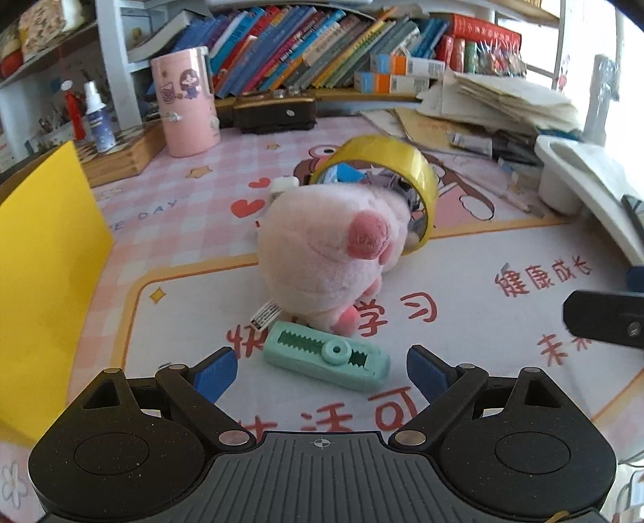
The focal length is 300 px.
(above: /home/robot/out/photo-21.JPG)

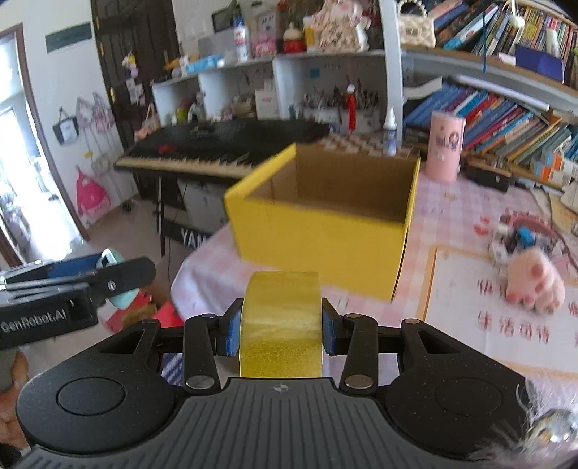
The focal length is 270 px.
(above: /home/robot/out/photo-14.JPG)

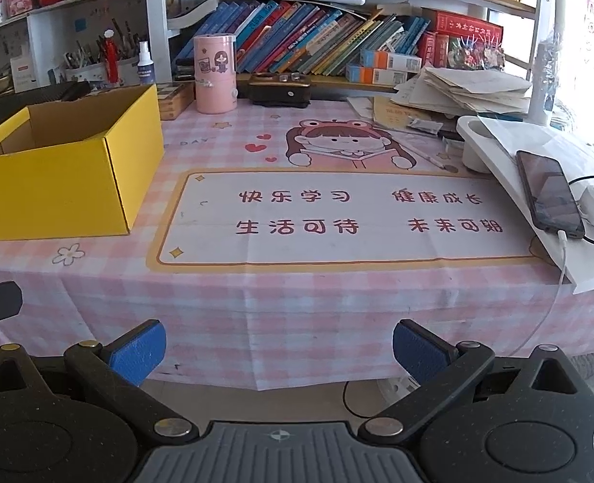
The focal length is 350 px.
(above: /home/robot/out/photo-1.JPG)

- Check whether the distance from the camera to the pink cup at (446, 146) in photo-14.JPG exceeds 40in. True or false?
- false
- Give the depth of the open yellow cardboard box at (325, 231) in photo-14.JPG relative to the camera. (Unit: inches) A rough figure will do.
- approx. 12in
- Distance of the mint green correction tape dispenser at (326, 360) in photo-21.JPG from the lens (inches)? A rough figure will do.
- approx. 6in
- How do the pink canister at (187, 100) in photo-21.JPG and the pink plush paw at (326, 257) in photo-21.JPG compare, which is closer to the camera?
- the pink plush paw
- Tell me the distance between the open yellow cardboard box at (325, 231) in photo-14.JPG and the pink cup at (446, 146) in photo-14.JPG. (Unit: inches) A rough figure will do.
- approx. 17in
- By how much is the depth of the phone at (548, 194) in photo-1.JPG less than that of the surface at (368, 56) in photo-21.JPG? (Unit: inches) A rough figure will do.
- 4in
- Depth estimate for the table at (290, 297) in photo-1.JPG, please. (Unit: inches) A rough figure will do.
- approx. 13in
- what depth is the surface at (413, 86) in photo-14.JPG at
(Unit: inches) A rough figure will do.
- approx. 23in
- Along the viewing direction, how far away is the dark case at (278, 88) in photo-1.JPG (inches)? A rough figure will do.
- approx. 27in
